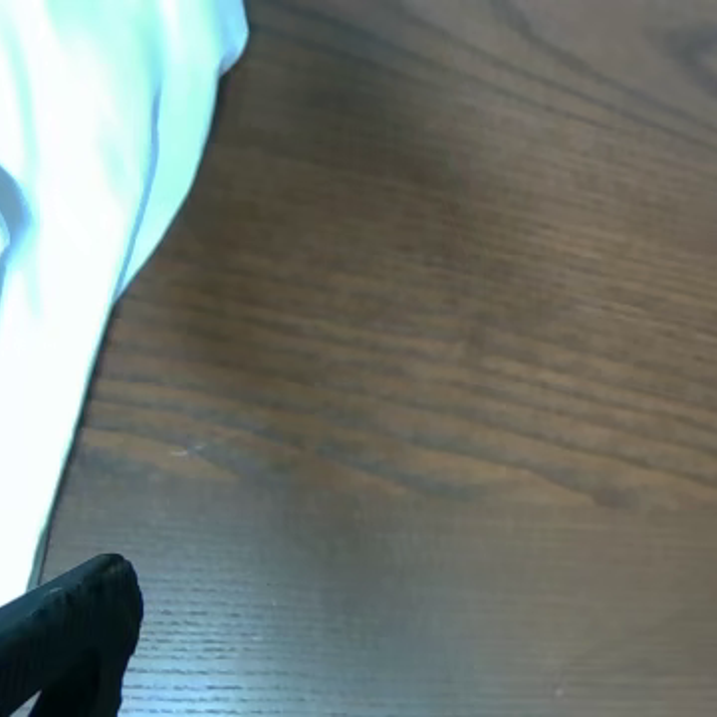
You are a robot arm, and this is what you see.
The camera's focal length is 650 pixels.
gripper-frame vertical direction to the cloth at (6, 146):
up
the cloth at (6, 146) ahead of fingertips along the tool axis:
0.16 meters
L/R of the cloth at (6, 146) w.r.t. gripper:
left
